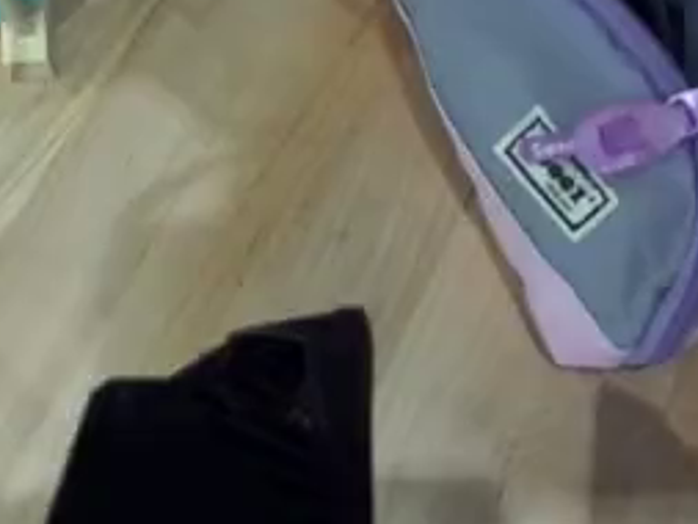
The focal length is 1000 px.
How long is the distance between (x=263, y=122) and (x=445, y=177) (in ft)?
0.226

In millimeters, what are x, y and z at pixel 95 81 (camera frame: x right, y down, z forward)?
(-92, -65, 366)

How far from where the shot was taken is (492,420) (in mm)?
335

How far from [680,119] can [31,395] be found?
0.711ft

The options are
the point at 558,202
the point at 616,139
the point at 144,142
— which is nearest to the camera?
the point at 616,139

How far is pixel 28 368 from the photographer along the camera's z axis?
33.1cm

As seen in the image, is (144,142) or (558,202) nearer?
(558,202)

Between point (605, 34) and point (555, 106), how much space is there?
0.027 meters

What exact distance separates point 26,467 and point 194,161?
4.64 inches

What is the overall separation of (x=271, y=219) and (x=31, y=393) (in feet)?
0.323

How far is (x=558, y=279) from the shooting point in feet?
1.051

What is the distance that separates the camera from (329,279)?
13.68 inches

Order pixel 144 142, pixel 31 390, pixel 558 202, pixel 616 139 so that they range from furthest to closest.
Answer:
pixel 144 142 > pixel 31 390 > pixel 558 202 > pixel 616 139

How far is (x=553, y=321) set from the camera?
328 millimetres

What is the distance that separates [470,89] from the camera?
316mm

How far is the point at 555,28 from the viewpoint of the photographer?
0.286 metres

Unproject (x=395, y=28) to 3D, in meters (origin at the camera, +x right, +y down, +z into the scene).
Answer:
(0.018, -0.089, 0.382)

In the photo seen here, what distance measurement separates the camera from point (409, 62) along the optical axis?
1.239ft

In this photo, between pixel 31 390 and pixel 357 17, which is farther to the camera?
pixel 357 17

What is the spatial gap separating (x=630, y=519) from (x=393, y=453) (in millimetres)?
81

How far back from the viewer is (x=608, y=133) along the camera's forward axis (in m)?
0.282

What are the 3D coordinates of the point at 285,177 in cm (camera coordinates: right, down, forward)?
(-2.3, -3.0, 35.9)

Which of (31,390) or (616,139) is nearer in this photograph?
(616,139)
